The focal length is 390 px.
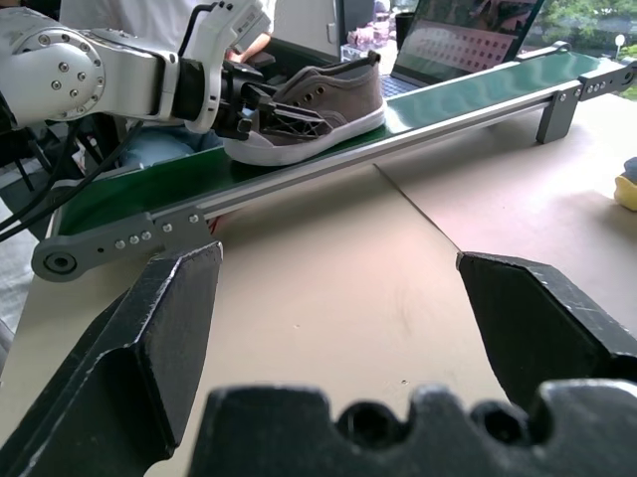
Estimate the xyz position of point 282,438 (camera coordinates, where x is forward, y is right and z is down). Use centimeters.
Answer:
(4.6, -0.4, 2.3)

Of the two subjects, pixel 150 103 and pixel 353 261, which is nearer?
pixel 150 103

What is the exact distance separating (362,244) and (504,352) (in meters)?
0.288

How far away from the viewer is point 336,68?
36.2cm

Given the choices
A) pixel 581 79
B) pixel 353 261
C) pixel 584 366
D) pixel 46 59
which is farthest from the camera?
pixel 581 79

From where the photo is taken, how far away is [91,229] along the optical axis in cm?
30.5

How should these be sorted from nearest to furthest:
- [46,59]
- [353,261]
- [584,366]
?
[584,366] < [46,59] < [353,261]

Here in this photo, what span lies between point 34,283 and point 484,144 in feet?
1.649

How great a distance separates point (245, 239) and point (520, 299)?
1.102 ft

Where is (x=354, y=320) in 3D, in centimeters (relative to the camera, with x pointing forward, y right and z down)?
(30.6, 3.1, 6.5)

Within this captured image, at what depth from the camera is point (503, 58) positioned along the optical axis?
0.691 m

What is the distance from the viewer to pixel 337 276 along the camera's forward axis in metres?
0.345

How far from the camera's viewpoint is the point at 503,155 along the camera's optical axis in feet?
1.510

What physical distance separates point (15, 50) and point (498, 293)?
0.289 m

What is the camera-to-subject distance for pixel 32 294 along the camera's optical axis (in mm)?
340

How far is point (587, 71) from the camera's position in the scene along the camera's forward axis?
1.482 feet

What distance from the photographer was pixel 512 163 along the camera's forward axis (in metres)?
0.446

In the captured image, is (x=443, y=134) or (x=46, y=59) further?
(x=443, y=134)

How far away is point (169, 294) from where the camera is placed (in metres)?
0.069

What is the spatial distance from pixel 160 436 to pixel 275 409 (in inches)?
1.18

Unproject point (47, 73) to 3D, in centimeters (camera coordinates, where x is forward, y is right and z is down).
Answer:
(24.0, -16.5, -10.2)

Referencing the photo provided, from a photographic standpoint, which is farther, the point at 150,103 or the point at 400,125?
the point at 400,125

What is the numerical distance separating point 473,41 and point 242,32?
61.4cm
